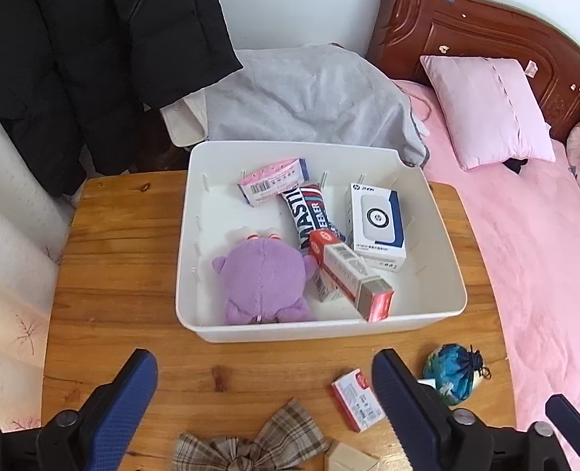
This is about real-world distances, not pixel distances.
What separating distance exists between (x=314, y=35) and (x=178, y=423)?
98.6 centimetres

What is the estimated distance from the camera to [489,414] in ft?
1.011

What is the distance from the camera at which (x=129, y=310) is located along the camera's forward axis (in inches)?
13.15

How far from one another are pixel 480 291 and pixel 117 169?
0.673 m

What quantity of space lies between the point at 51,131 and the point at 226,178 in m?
0.293

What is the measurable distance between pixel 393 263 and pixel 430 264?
0.050 m

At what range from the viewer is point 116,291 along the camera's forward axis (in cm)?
34.3

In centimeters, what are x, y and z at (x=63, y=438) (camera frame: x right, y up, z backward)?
(-5.7, -5.1, -5.1)

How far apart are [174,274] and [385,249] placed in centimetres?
26.5

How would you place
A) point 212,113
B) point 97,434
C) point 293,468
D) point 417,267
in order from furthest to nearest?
point 212,113, point 417,267, point 293,468, point 97,434

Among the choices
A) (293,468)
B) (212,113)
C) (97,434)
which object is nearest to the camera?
(97,434)

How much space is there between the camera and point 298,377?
0.327 m

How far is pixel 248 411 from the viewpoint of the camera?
0.301m

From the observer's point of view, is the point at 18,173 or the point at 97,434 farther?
the point at 18,173

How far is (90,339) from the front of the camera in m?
0.307

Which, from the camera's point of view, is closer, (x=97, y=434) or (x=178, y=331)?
(x=97, y=434)

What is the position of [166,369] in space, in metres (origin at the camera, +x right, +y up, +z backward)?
(-0.137, -0.148, -0.306)

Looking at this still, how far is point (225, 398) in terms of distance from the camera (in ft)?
0.995

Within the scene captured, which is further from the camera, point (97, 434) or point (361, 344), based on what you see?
point (361, 344)

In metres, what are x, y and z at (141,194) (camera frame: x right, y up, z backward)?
(-0.216, 0.064, -0.420)

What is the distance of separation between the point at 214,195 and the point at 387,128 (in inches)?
16.76

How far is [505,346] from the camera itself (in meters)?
0.368

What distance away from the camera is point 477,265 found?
0.434 m
